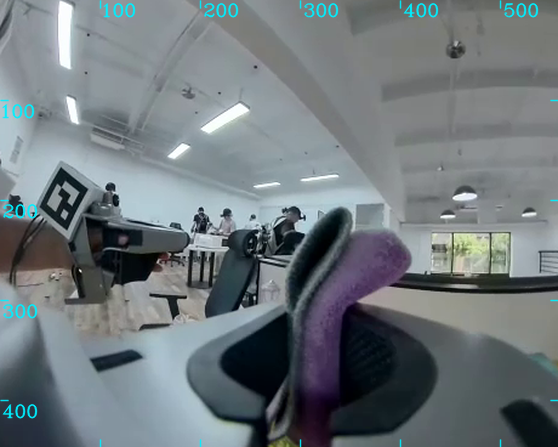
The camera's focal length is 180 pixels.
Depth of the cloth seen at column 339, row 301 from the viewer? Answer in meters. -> 0.08
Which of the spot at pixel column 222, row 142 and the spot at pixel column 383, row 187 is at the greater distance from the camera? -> spot at pixel column 222, row 142
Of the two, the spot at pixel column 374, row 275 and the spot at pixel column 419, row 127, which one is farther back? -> spot at pixel column 419, row 127
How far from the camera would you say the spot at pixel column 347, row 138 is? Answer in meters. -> 1.65
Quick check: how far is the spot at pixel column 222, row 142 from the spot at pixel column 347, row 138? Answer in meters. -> 4.10
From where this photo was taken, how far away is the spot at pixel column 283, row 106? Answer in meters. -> 3.18
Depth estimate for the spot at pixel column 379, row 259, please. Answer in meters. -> 0.08
